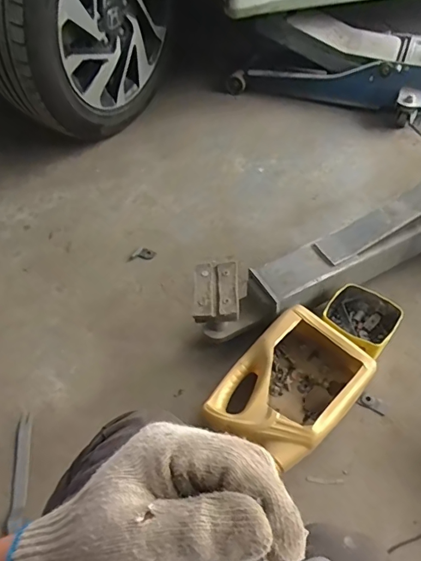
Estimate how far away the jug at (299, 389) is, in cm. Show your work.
Edges: (310, 310), (214, 430)
Physical size ≈ 29.0 cm
Size in pixels = √((310 − 214)² + (430 − 310)²) = 154 px
Focal length ≈ 430 px
Depth = focal length × physical size / size in pixels = 430 × 29.0 / 154 = 81.0 cm
